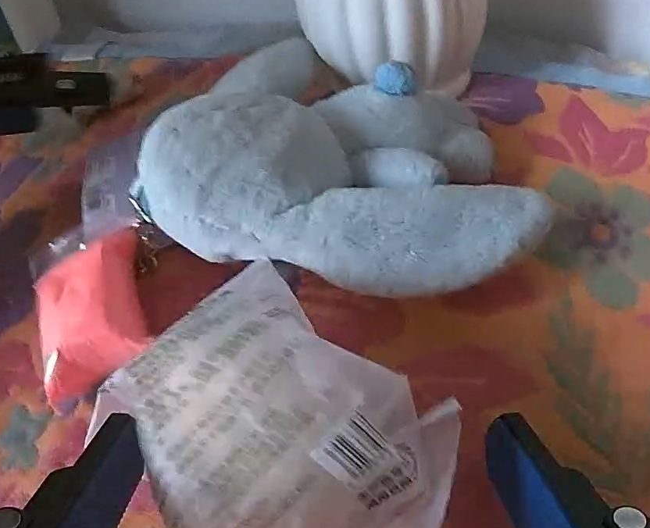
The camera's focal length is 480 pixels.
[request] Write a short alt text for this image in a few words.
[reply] Pale blue plush toy behind plastic packages
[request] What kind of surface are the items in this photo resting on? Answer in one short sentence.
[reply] They are resting on an orange cloth with a colorful floral pattern.
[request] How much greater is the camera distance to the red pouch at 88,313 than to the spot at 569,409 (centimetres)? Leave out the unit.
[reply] 2.1
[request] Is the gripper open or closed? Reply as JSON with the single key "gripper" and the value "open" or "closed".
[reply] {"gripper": "open"}
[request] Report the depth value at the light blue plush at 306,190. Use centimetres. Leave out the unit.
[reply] 13.7
